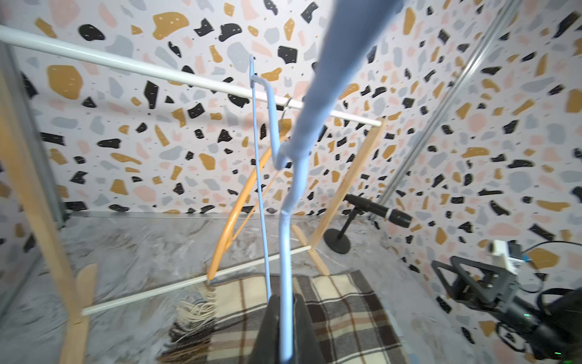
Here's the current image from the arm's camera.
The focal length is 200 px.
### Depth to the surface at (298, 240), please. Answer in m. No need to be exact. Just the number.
0.73

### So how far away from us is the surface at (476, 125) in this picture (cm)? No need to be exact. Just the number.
72

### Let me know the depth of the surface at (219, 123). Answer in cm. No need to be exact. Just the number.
55

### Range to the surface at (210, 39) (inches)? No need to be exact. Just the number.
17

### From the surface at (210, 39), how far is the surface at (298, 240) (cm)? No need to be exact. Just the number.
60

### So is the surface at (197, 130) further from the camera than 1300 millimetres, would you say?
no

